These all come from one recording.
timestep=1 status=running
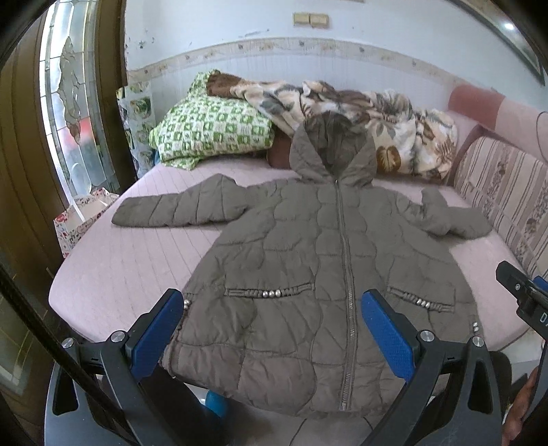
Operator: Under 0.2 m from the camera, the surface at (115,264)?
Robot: no
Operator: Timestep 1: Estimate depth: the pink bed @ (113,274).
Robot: 0.362 m
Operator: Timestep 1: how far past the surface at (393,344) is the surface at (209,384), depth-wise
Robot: 0.145 m
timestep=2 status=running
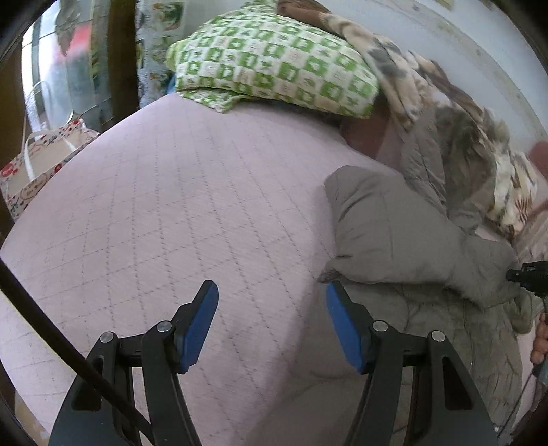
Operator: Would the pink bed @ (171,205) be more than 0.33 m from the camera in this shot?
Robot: no
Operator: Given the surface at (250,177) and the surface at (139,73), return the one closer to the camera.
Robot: the surface at (250,177)
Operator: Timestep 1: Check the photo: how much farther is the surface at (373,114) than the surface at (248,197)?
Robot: 0.195 m
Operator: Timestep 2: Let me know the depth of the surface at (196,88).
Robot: 0.434 m
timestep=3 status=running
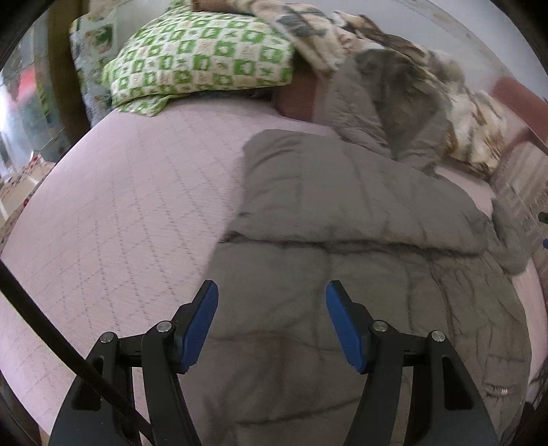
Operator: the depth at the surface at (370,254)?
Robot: 0.198 m
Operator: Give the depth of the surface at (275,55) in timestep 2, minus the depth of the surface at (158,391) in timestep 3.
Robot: 0.285 m
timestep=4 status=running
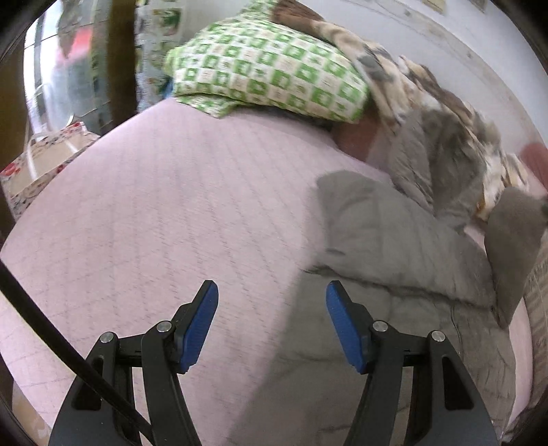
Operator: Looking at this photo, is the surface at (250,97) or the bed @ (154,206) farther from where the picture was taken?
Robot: the surface at (250,97)
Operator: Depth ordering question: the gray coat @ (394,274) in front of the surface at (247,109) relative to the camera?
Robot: yes
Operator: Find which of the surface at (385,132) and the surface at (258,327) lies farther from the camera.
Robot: the surface at (385,132)
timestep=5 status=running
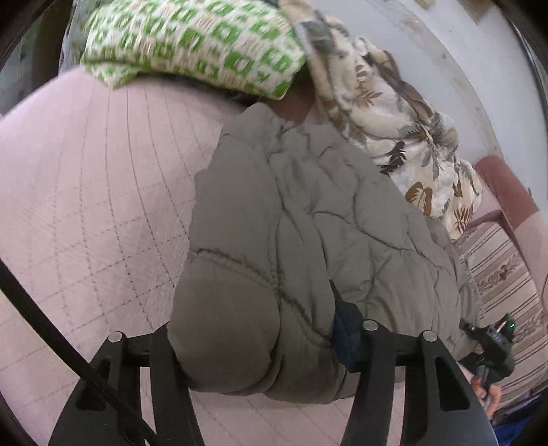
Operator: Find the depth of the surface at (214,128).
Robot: 0.322 m
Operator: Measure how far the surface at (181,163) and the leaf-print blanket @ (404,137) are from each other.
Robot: 0.496 m
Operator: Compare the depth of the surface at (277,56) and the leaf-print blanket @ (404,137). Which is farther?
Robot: the leaf-print blanket @ (404,137)
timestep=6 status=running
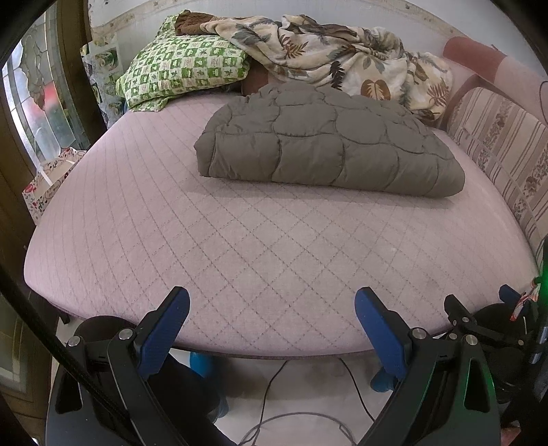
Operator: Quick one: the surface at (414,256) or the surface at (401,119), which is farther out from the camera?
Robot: the surface at (401,119)
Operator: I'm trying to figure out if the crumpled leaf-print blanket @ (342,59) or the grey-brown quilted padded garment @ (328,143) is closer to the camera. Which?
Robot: the grey-brown quilted padded garment
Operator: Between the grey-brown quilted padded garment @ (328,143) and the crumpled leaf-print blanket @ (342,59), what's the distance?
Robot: 0.551 m
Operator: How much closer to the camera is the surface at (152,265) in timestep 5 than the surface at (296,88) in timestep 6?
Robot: 0.228 m
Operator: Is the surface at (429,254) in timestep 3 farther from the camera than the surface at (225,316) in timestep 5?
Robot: yes
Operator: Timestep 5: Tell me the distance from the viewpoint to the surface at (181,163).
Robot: 0.244 m
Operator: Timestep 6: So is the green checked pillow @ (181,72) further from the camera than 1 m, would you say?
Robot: no
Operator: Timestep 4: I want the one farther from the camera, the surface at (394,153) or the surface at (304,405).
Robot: the surface at (394,153)
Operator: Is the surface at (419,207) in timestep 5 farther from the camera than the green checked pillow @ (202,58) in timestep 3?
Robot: yes
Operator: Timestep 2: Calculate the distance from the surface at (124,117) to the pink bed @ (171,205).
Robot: 0.746 m
